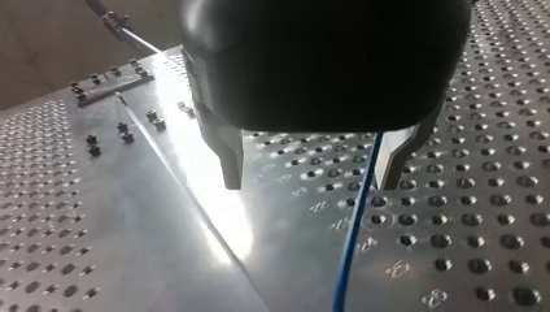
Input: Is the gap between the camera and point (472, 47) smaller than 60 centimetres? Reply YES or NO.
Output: YES
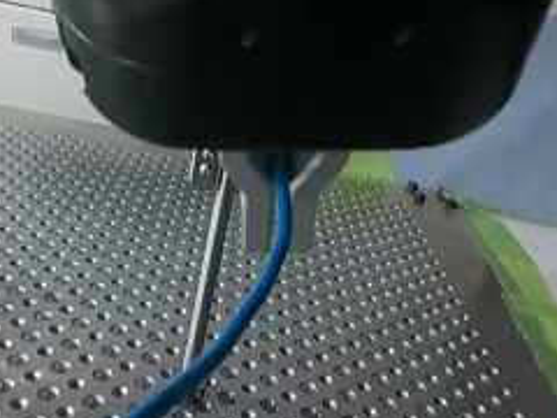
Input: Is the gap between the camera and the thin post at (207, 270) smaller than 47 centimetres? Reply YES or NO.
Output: YES
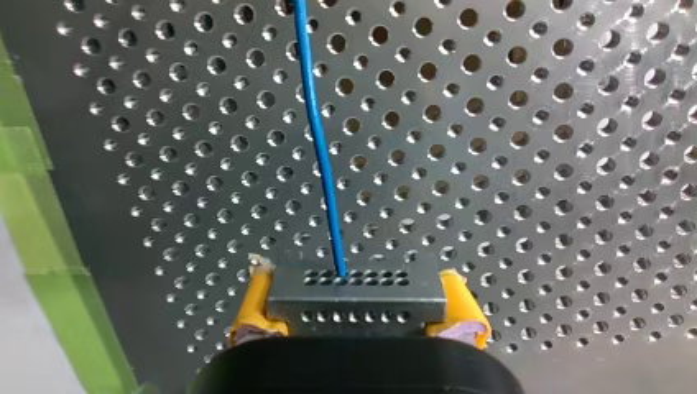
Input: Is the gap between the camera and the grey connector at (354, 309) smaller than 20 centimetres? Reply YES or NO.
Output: YES
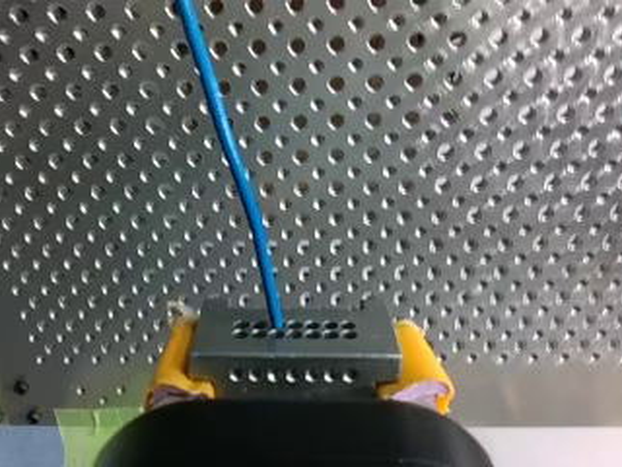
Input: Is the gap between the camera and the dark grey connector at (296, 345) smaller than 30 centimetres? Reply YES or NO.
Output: YES
